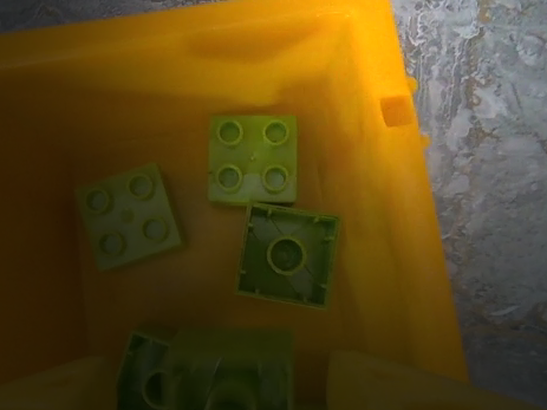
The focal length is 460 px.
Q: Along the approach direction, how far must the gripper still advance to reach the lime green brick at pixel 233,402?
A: ~23 millimetres
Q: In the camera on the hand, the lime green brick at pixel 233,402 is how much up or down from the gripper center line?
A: 34 millimetres down
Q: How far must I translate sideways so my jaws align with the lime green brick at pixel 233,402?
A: 4 millimetres right
